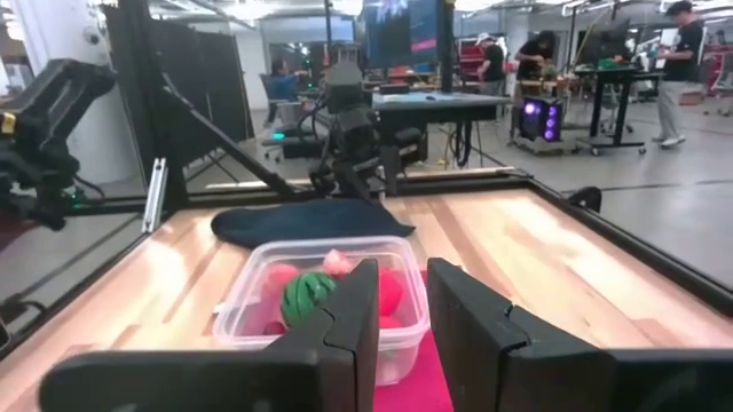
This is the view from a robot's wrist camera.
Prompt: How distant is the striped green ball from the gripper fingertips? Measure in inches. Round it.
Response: 10in

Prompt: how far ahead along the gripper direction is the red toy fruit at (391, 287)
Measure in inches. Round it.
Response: 9in

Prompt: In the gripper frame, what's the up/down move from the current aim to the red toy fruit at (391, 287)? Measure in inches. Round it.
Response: down: 6in

